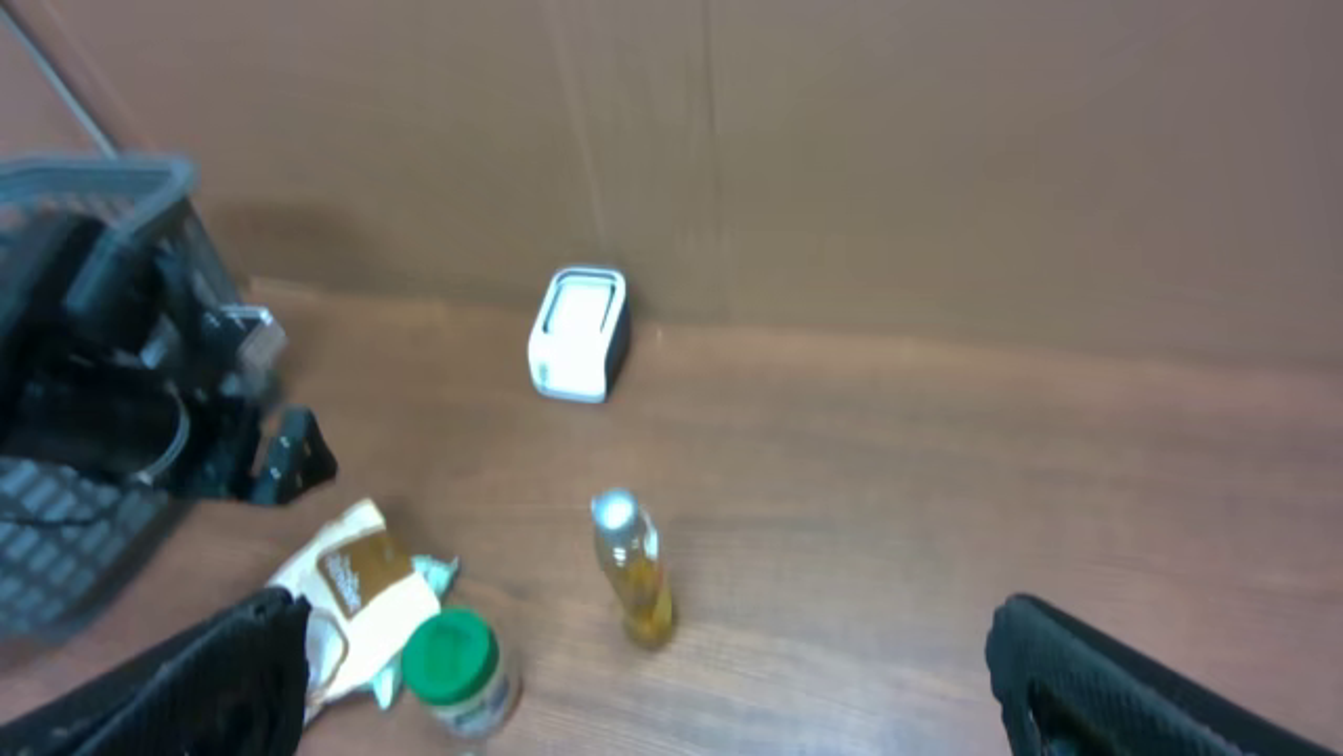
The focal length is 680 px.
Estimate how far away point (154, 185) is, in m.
0.674
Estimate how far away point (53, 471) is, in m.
0.563
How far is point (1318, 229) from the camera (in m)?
0.568
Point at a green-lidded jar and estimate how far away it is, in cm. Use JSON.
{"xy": [458, 670], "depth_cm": 47.4}
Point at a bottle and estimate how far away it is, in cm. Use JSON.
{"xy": [626, 534], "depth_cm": 45.4}
